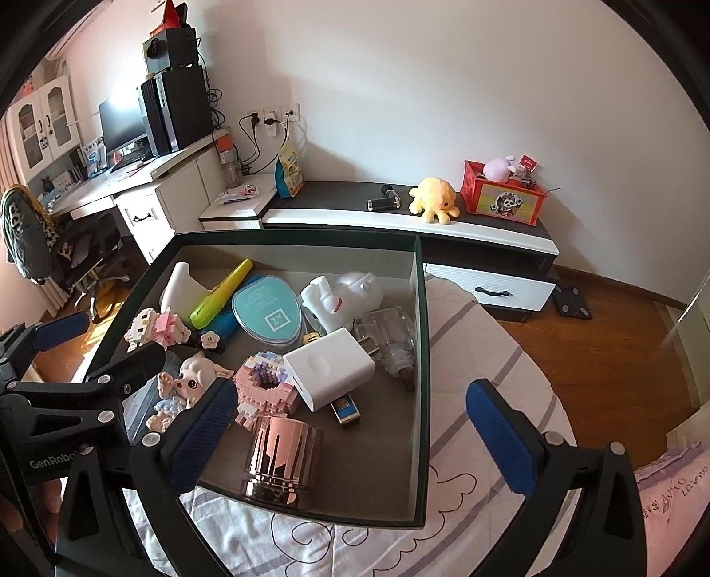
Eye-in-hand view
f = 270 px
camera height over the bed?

It's 19 cm up.

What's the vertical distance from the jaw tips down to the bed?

The tips are 7 cm up.

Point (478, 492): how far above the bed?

Its height is 0 cm.

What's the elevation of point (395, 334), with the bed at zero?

It's 2 cm up.

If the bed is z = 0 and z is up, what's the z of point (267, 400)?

It's 3 cm up.

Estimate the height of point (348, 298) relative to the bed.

It's 4 cm up.

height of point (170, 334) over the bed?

It's 5 cm up.

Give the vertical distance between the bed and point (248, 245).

It's 4 cm up.

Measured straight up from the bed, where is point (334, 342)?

It's 4 cm up.

